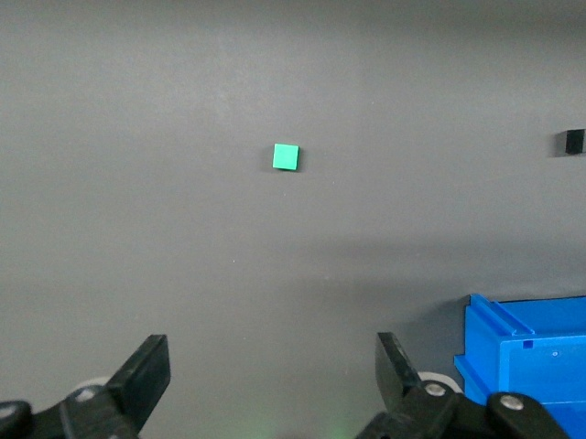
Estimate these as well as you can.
**Question:** in this photo, which way does the blue bin at pixel <526, 347> have to slide to end up at the green cube at pixel <286, 155>: right or left?
**Answer:** left

**Question:** Looking at the gripper camera image, is the green cube at pixel <286, 155> narrower than 1 inch?
**Answer:** no

**Question:** To reach the green cube at pixel <286, 155> in this image, which way should the blue bin at pixel <526, 347> go vertically?
**Answer:** up

